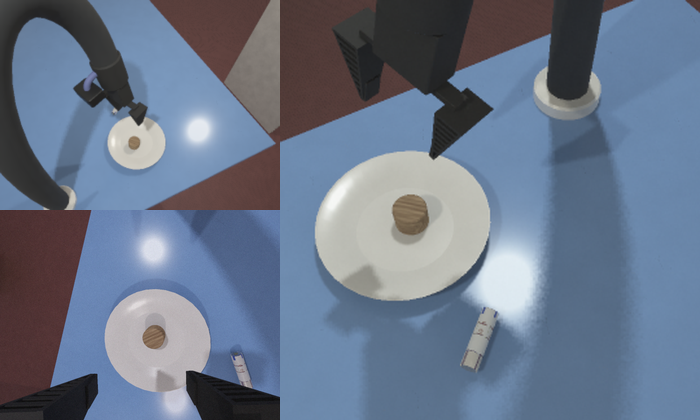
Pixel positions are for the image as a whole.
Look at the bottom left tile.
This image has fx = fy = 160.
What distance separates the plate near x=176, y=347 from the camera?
Around 31.2cm.
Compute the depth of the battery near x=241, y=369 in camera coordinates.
Around 27.5cm.
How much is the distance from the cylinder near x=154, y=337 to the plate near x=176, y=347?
Around 5.5cm.
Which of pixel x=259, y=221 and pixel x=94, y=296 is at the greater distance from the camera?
Pixel x=94, y=296.
